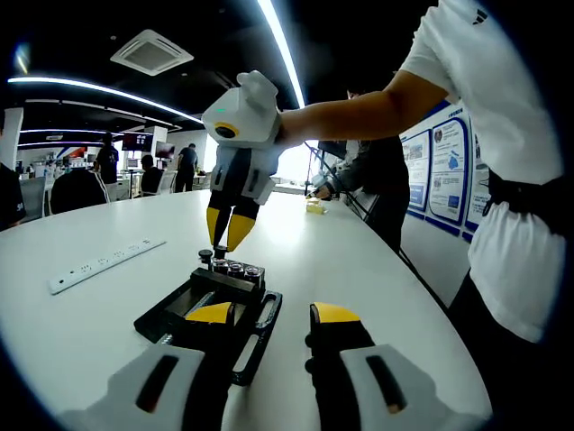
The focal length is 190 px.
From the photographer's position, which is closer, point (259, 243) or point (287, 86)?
point (259, 243)

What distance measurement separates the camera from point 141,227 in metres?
0.415

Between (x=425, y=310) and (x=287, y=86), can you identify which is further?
(x=287, y=86)

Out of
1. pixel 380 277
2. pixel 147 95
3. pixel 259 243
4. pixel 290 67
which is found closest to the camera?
pixel 380 277

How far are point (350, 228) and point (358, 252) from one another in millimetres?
277

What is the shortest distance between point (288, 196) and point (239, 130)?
1.463 m

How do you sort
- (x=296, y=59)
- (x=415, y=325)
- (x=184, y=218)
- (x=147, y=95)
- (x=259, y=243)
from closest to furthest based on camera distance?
(x=415, y=325)
(x=259, y=243)
(x=184, y=218)
(x=296, y=59)
(x=147, y=95)

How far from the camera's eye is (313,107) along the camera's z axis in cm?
24.0

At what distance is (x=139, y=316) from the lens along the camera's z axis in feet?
0.506

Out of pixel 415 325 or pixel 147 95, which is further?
pixel 147 95

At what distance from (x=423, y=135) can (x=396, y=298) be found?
2.548 metres

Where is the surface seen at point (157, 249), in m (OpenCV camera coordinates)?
(-0.279, 0.072, 0.335)

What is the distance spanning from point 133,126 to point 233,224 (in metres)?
7.016

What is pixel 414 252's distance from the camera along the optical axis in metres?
1.932

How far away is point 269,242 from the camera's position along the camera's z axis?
1.604 feet

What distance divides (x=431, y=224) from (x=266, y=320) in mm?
2189

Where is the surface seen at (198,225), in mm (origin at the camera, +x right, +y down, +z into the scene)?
(-262, 30, 520)

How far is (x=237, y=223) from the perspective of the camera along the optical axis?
21.6 centimetres

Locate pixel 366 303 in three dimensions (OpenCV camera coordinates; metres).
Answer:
(0.125, 0.136, 0.254)

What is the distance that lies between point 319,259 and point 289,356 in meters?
0.270

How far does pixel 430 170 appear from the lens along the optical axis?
5.698 feet

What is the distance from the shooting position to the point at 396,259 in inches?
17.26

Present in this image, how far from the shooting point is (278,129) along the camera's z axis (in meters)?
0.234
